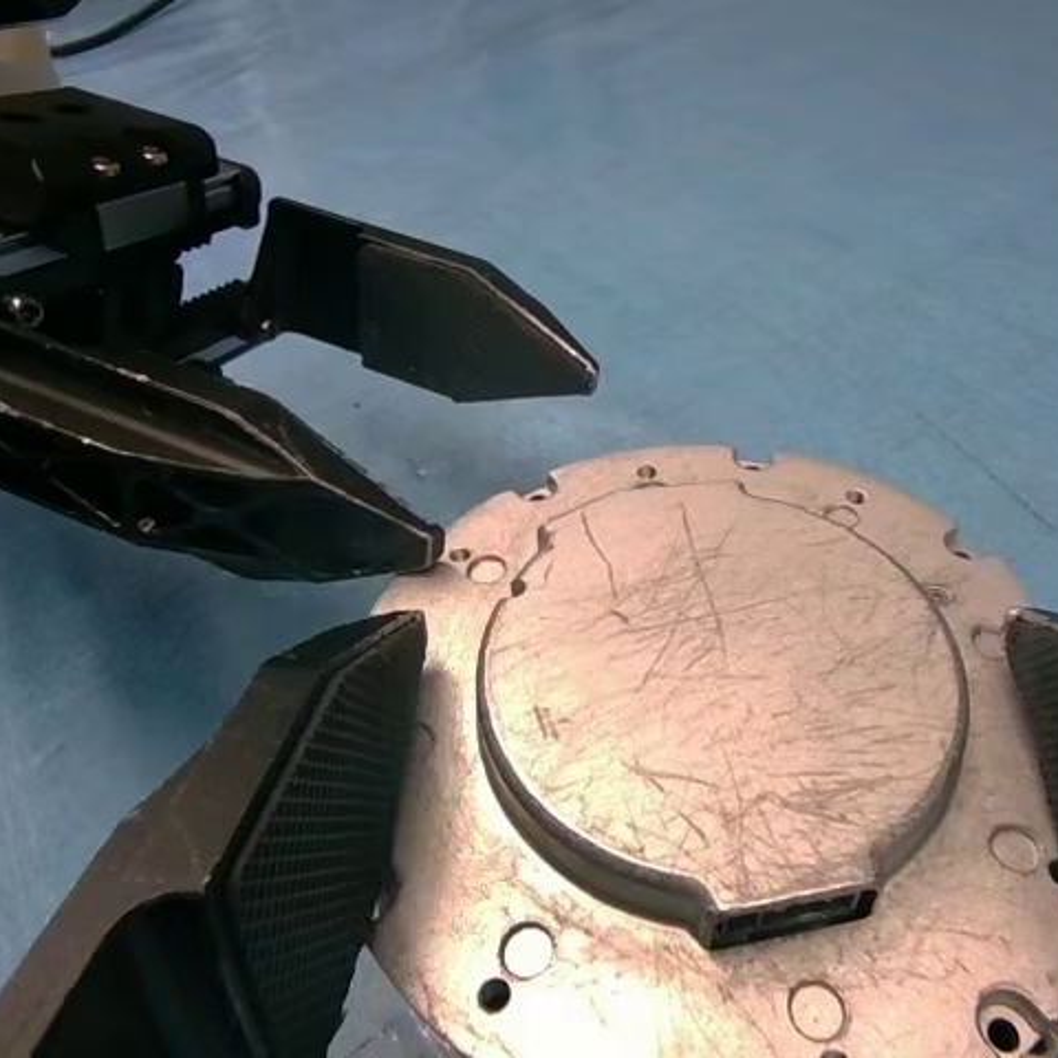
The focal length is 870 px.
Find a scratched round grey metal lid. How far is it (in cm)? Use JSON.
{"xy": [724, 803], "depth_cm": 8.4}
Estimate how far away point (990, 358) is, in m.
0.23
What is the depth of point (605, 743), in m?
0.09
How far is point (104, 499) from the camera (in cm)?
11.4
